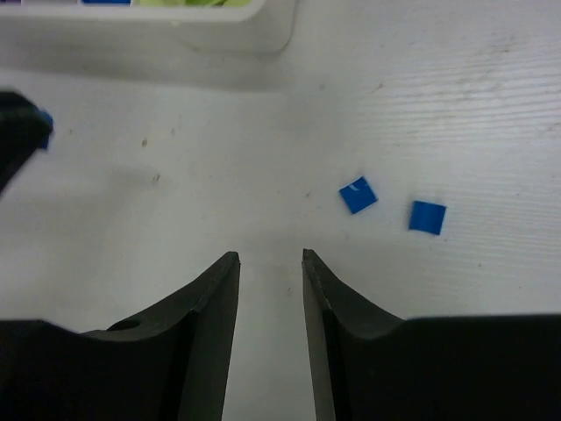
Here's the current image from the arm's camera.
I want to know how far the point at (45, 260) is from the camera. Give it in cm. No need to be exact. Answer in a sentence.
The point at (45, 260) sits 28 centimetres from the camera.
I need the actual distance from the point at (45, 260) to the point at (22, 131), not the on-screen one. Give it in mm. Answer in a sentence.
A string stretched from the point at (45, 260) to the point at (22, 131) would measure 190 millimetres.
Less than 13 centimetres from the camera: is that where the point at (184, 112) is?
No
